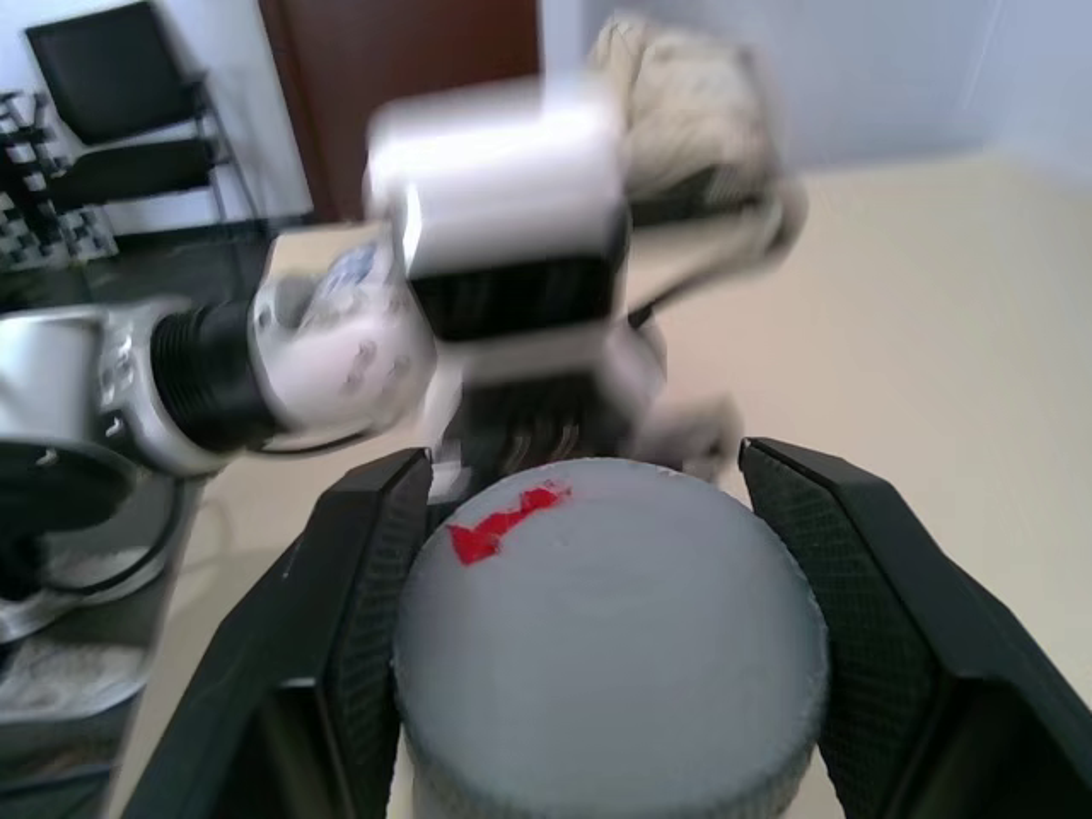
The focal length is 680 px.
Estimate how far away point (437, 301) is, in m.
0.12
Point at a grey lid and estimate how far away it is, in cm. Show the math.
Pixel: (623, 664)
Opposite edges: (396, 637), (825, 639)
Apparent size = √((825 - 396)² + (639 - 637)²) = 429 px
Real size ≈ 4.7 cm
Distance from the camera = focal length · real size / apparent size = 680 · 4.7 / 429 = 7.4 cm
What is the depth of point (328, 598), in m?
0.06
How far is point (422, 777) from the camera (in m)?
0.07
